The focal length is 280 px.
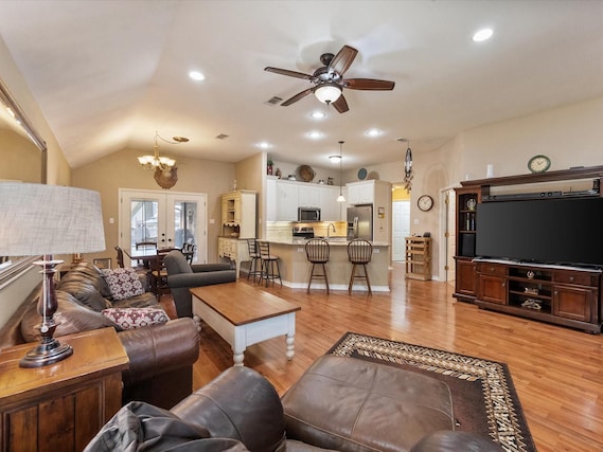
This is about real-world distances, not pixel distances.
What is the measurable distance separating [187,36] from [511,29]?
2806 millimetres

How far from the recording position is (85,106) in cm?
311

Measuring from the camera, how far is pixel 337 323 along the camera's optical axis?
3570 millimetres

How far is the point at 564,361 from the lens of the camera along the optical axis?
8.38 ft

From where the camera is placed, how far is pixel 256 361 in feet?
8.72

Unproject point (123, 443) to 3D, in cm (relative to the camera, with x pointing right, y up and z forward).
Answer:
(-34, -42, 56)

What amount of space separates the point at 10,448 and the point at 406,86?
4.11 metres

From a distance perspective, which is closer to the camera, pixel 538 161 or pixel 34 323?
pixel 34 323

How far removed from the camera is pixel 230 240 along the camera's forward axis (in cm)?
699

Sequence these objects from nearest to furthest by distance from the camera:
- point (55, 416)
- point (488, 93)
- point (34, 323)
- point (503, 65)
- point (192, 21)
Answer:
point (55, 416), point (34, 323), point (192, 21), point (503, 65), point (488, 93)

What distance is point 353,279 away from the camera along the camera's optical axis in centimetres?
513

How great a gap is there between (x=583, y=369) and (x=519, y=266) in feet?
5.34

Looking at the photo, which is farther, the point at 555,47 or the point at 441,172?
the point at 441,172

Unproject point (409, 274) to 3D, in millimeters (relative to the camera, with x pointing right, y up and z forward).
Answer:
(2574, -1155, 6571)

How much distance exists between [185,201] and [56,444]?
21.8ft

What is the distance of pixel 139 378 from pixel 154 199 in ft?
19.8

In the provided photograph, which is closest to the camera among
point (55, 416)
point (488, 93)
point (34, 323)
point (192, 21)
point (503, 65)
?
point (55, 416)

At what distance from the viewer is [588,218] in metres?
3.30

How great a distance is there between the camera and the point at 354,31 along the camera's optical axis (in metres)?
2.42

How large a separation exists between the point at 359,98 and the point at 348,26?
143 centimetres

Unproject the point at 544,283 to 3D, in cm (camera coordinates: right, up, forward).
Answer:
(319, -75, 356)

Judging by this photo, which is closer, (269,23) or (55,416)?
(55,416)

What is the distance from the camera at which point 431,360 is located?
2.59 meters
